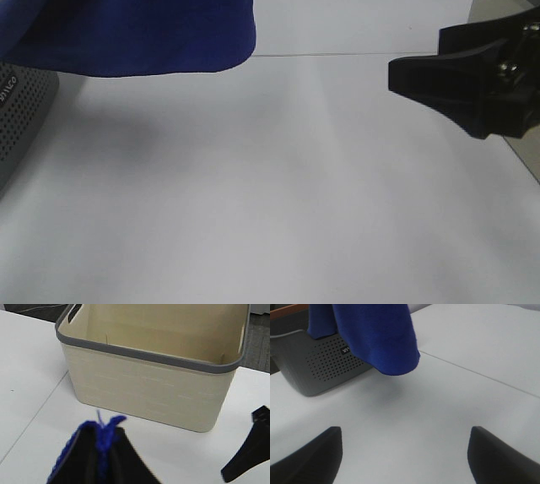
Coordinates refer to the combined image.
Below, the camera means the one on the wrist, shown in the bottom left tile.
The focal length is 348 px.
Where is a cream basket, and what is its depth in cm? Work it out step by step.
Location: (143, 387)
Edges: (56, 322), (238, 365)
Apparent size = √((238 − 56)² + (365 − 322)²) = 187 px
Actual size ≈ 35.6 cm
Distance = focal length × actual size / apparent size = 348 × 35.6 / 187 = 66.3 cm
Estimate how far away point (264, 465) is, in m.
0.66
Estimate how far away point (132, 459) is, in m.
0.09
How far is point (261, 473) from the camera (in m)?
0.65
